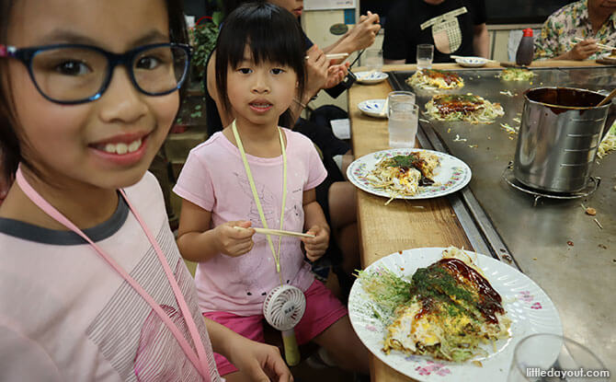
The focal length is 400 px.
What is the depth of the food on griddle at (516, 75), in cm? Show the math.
Edges: (498, 74), (534, 74)
Physical size: about 24.3 cm
Size in the image = 534 - 498 = 36 px
Distance = focal length * physical size / size in the image = 400 * 24.3 / 36 = 270.0 cm
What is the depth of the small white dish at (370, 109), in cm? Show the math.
Edges: (357, 108), (387, 108)
Physical size: about 16.8 cm
Size in the image = 387 - 357 = 30 px
Distance = focal length * physical size / size in the image = 400 * 16.8 / 30 = 224.0 cm
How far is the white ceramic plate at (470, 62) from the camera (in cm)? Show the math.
Edges: (454, 59), (490, 60)
Physical size: about 28.4 cm
Size in the image = sqrt((490 - 454)^2 + (60 - 59)^2) = 36 px
Distance = focal length * physical size / size in the image = 400 * 28.4 / 36 = 315.6 cm
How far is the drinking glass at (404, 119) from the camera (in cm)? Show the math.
Edges: (402, 91), (403, 148)
Physical size: about 25.3 cm
Size in the image = sqrt((403 - 402)^2 + (148 - 91)^2) = 57 px
Distance = focal length * physical size / size in the image = 400 * 25.3 / 57 = 177.5 cm
